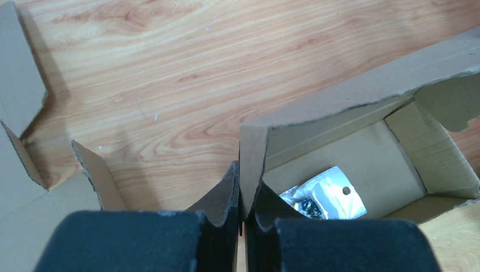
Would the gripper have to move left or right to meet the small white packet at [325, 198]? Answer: Right.
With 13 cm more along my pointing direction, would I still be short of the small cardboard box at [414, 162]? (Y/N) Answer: N.
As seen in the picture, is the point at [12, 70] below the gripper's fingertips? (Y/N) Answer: N.
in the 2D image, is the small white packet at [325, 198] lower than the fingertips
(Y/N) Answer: Y.
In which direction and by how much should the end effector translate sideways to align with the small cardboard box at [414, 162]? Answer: Right 17.4 cm.
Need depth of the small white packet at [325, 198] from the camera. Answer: 22.8 cm.
